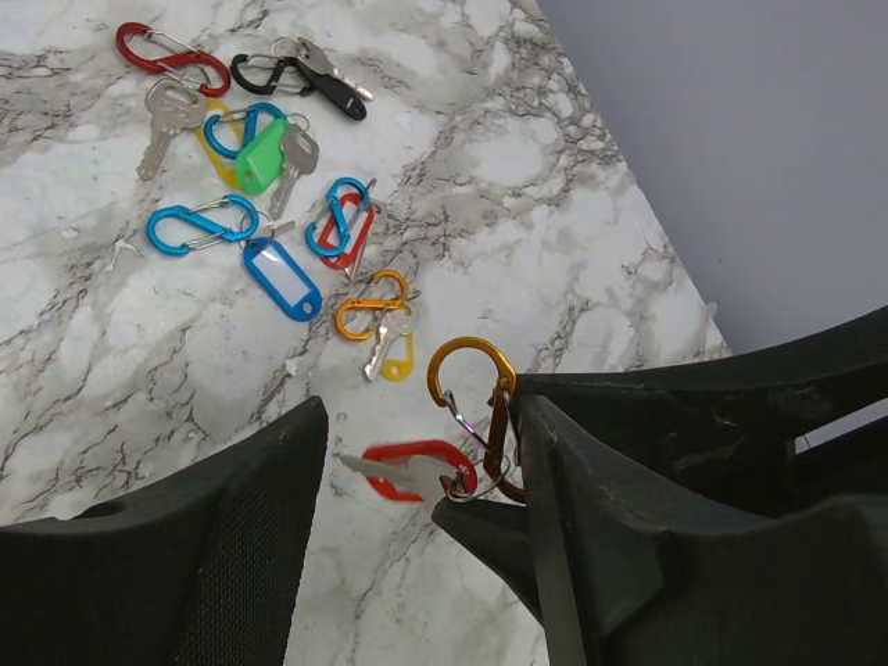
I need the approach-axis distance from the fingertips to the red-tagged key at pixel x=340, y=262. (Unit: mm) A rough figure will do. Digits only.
141
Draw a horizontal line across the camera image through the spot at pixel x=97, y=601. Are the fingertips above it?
yes
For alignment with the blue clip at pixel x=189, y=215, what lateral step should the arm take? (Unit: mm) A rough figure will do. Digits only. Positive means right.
-112
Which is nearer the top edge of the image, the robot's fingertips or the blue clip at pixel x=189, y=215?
the blue clip at pixel x=189, y=215
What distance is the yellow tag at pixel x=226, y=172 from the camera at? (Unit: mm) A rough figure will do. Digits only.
267
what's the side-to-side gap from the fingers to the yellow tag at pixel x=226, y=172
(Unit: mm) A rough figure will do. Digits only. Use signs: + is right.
-101
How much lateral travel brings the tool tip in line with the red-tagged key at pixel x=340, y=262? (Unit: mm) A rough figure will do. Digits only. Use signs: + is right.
-50
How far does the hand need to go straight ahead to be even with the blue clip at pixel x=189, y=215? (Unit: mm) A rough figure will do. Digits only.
124
